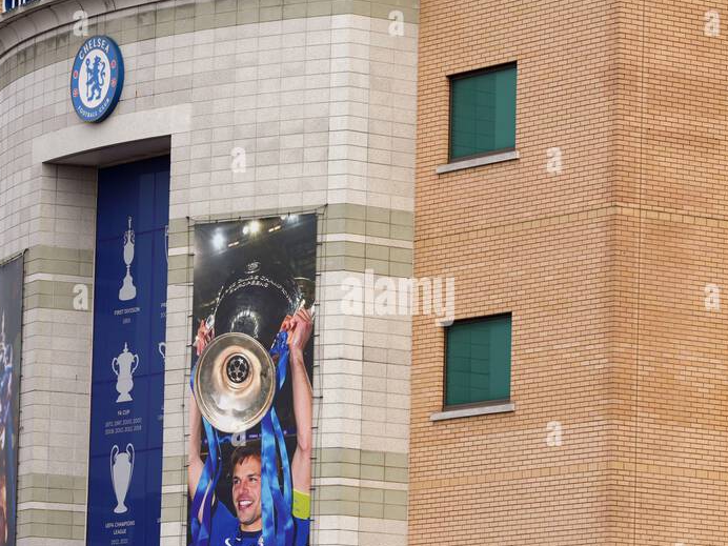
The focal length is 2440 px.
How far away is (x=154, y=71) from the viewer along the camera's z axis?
40.4 metres

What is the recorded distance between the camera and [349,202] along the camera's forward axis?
3793 centimetres

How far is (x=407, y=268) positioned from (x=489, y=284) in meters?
1.60

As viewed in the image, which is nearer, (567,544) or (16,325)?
(567,544)

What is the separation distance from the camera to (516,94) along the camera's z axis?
3767 centimetres

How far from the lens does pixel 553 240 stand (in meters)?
36.6

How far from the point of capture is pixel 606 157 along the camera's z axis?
118 ft

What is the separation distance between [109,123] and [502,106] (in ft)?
23.2

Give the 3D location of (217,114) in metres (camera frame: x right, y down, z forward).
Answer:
(-2.36, -2.55, 39.41)

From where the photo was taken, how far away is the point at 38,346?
41530mm

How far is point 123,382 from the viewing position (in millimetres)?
41304

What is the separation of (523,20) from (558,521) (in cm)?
777

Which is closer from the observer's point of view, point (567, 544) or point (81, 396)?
point (567, 544)

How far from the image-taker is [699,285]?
119 feet

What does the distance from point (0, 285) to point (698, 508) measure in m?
14.0

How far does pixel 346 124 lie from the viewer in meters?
38.2

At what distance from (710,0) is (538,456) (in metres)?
7.33

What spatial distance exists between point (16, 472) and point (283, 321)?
248 inches

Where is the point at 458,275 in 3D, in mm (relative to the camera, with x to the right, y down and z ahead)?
(1456, 33, 37750)

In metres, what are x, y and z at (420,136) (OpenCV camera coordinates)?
(0.89, -2.16, 38.64)

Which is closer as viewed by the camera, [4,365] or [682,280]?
[682,280]
